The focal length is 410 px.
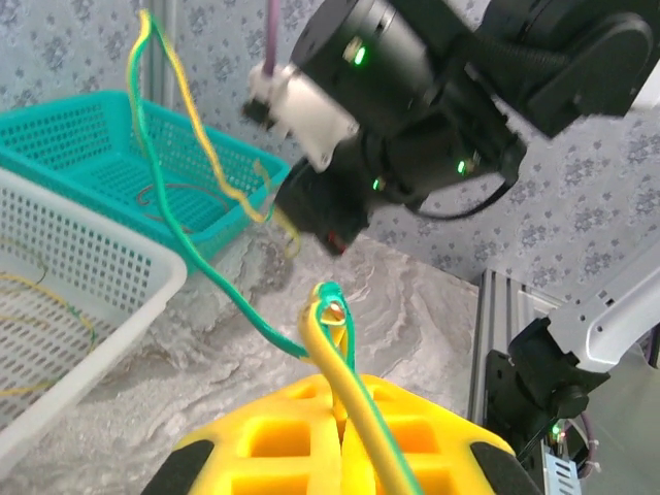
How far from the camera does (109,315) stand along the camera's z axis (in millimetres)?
456

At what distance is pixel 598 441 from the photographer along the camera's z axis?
519 mm

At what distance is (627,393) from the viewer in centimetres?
60.9

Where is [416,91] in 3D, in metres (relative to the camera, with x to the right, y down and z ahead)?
(0.039, -0.076, 0.195)

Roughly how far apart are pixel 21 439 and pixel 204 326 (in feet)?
0.78

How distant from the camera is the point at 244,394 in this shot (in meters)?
0.44

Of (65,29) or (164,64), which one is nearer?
(65,29)

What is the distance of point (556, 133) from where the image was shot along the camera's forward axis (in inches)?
8.17

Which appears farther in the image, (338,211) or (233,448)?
(338,211)

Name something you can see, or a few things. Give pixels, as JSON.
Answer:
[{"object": "yellow-green cable", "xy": [322, 345]}]

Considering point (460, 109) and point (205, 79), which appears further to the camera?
point (205, 79)

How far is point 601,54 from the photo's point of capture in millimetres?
179

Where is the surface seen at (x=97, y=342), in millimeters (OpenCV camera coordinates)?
(-253, 101, 428)

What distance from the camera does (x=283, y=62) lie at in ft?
2.31

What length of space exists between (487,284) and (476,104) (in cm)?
57.2

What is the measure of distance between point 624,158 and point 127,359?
2.374 ft

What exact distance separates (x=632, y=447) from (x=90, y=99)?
3.082 ft

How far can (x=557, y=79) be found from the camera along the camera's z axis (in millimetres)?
185
